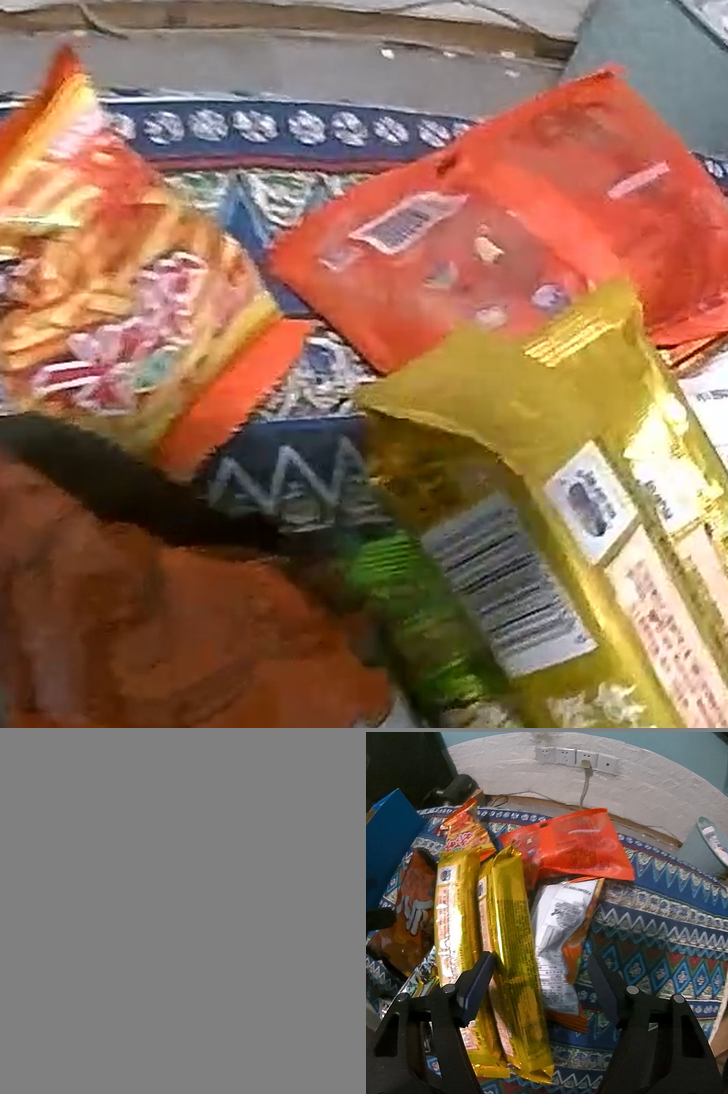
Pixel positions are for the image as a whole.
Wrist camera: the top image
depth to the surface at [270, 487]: 217 millimetres
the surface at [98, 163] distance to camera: 175 millimetres
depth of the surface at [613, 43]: 777 millimetres
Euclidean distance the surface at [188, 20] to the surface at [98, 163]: 730 millimetres
